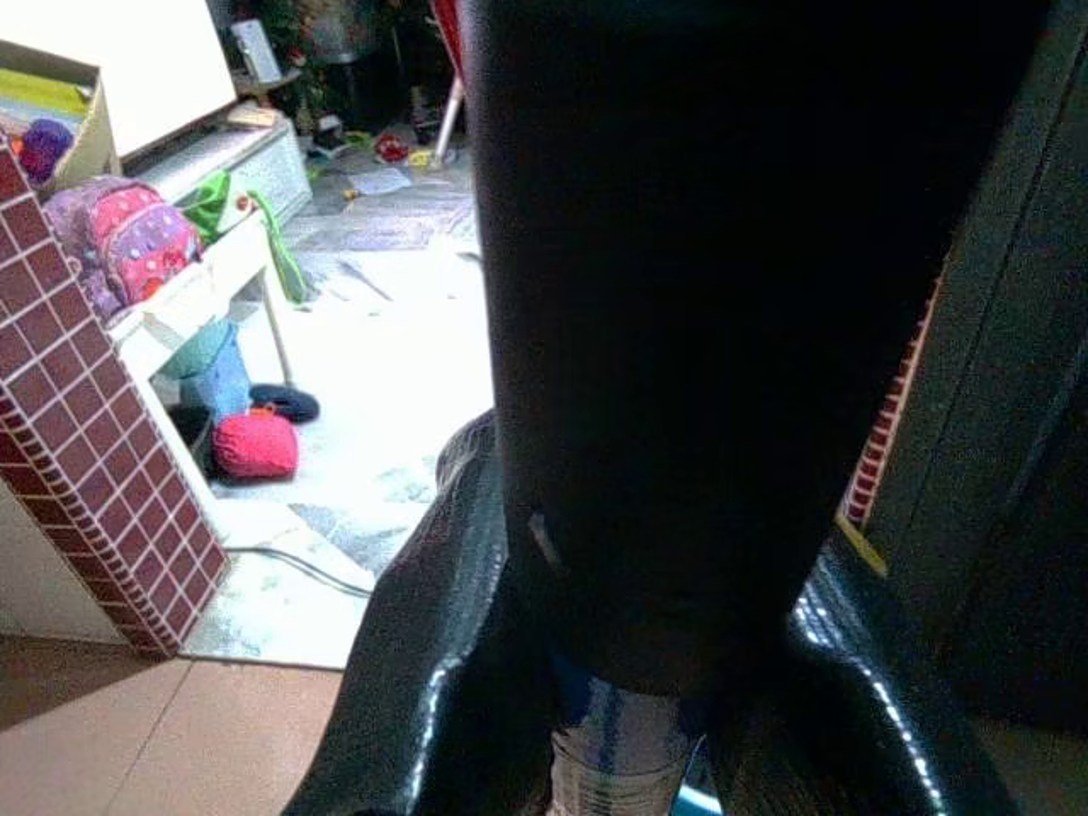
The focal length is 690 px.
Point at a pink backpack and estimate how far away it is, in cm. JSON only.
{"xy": [130, 242], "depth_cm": 98.1}
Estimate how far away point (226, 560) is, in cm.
110.3
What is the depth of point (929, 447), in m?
0.626
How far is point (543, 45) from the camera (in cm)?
4.4
